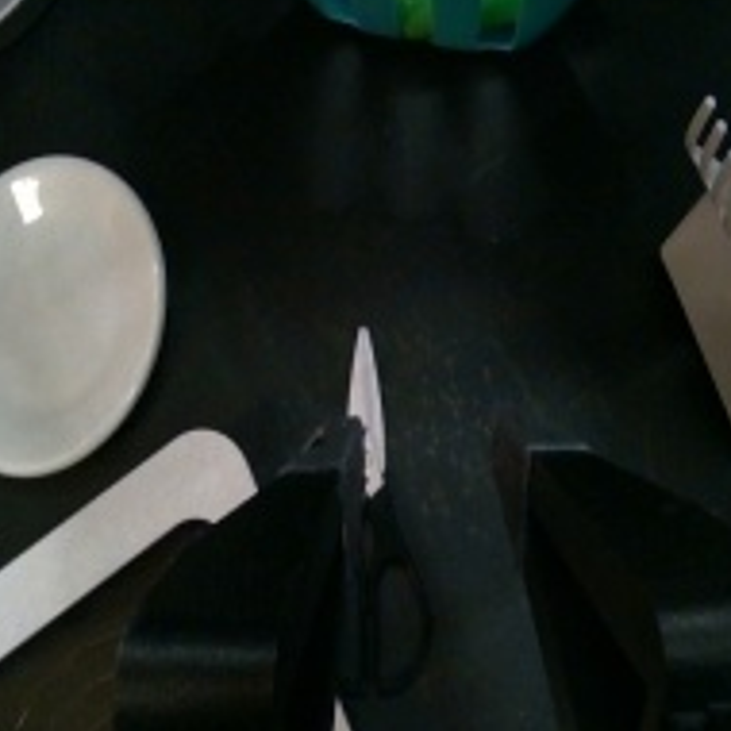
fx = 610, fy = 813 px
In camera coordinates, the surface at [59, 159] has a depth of 26 centimetres.
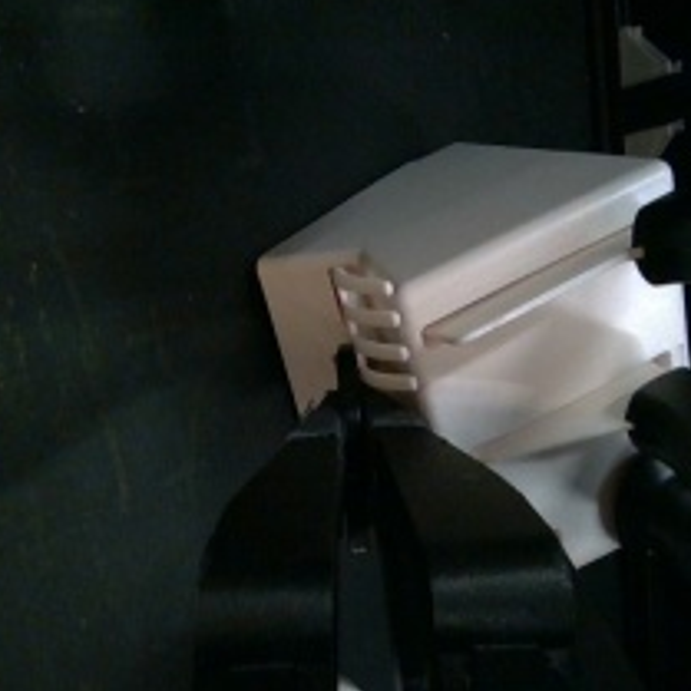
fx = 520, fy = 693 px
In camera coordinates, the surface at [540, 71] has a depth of 31 centimetres.
